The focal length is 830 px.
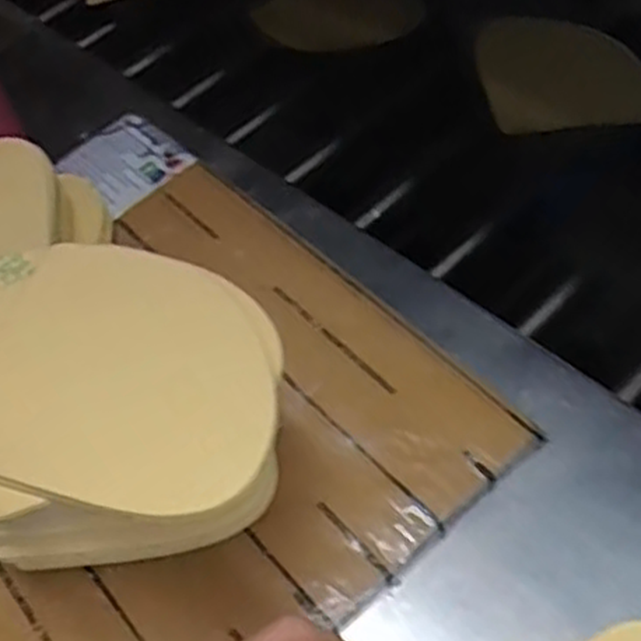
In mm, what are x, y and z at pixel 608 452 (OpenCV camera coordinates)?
(125, 58, 363)

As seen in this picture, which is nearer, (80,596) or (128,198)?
(80,596)

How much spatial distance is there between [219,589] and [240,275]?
16.5 centimetres

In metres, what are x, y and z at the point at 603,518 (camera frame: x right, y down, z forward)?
(0.118, 0.083, 0.346)

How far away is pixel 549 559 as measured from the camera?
0.340 m

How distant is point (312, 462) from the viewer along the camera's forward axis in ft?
1.201

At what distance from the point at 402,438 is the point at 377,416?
0.017 meters

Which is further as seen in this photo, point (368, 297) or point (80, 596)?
point (368, 297)

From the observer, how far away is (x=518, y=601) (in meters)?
0.332

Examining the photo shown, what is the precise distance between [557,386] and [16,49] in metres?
0.449

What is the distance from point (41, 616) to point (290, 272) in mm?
203

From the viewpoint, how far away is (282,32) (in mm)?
700

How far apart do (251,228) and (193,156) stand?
77 millimetres

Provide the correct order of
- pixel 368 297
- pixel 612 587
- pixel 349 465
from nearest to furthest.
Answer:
1. pixel 612 587
2. pixel 349 465
3. pixel 368 297

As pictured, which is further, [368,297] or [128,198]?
[128,198]

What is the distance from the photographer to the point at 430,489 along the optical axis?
1.170 ft

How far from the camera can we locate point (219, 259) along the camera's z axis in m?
0.443

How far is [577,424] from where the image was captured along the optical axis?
1.221ft

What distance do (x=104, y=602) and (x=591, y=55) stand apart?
41.0cm

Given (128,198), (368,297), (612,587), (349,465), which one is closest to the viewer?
(612,587)

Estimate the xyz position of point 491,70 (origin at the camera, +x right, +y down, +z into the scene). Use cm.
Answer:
(10.8, -15.8, 52.9)

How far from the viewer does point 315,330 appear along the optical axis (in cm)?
41.4

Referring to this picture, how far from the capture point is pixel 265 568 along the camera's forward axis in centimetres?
34.3
